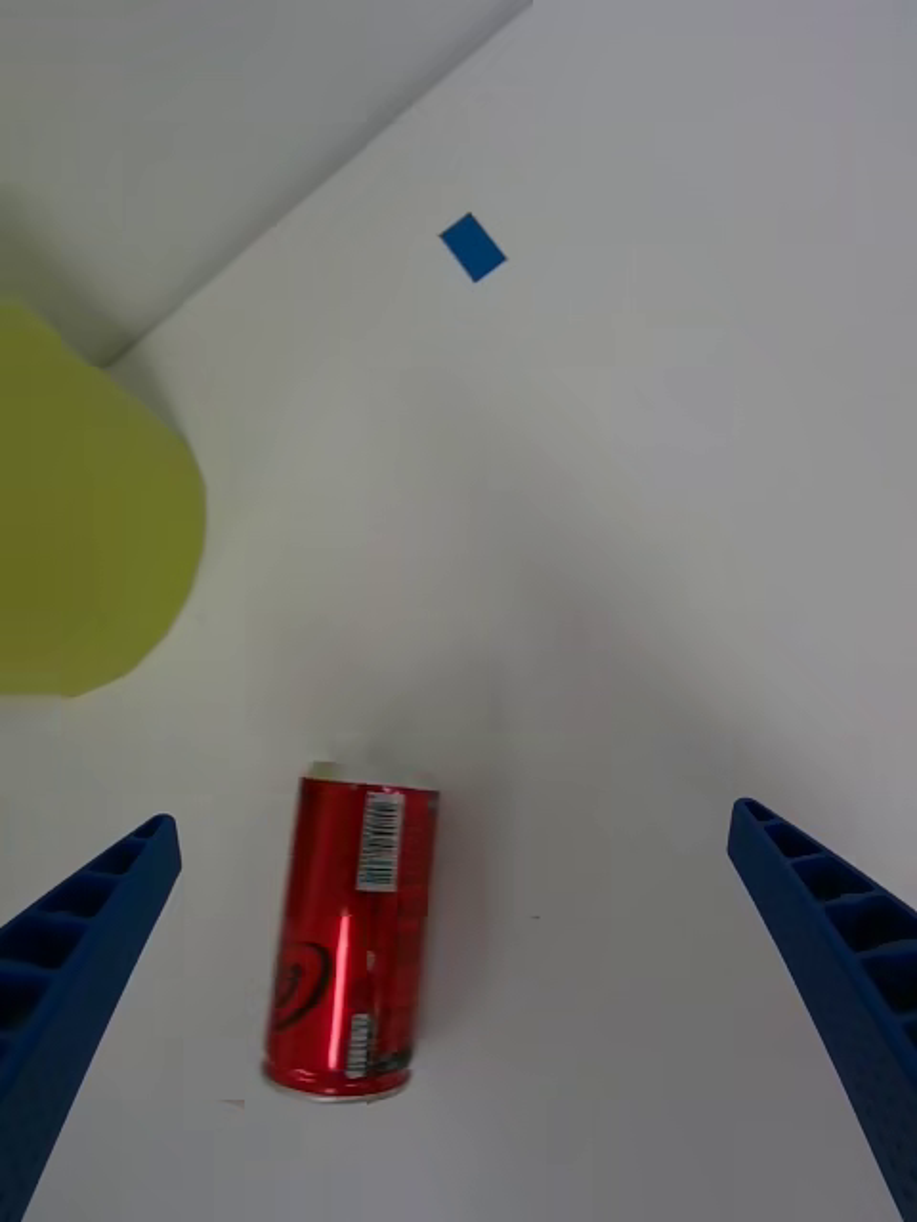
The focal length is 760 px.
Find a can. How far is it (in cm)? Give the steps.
Location: (354, 928)
Edge pixels: (332, 1099), (373, 782)
Size in pixels = sqrt((373 - 332)**2 + (1099 - 782)**2) = 320 px
Physical size ~ 10.0 cm
Distance = focal length * physical size / size in pixels = 760 * 10.0 / 320 = 23.8 cm
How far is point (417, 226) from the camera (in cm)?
37.2
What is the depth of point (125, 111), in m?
0.331
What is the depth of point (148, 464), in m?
0.320
